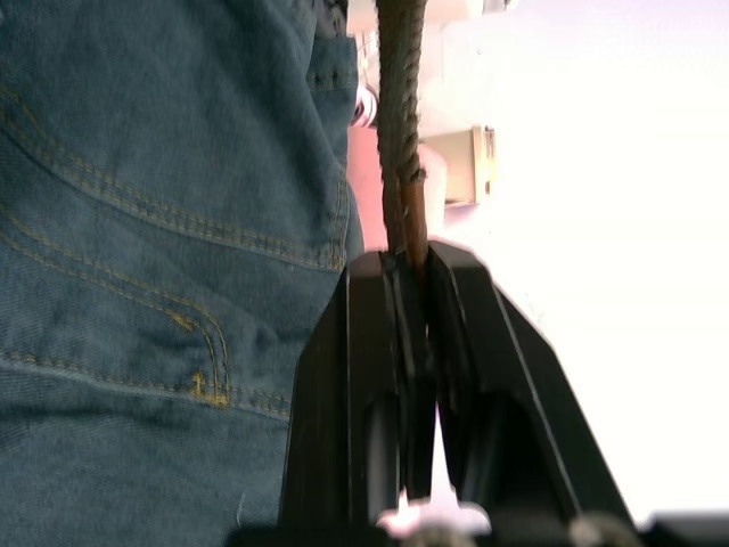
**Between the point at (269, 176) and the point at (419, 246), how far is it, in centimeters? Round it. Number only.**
15

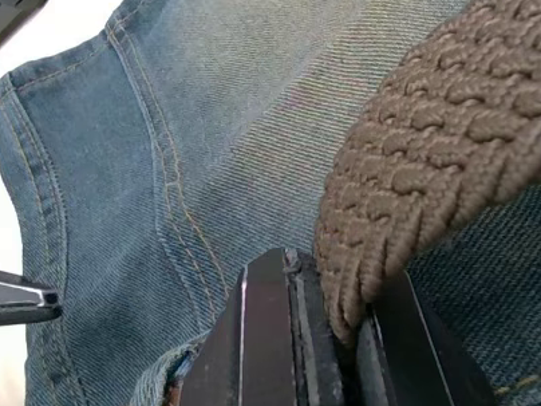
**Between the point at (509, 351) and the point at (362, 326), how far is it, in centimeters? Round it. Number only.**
3

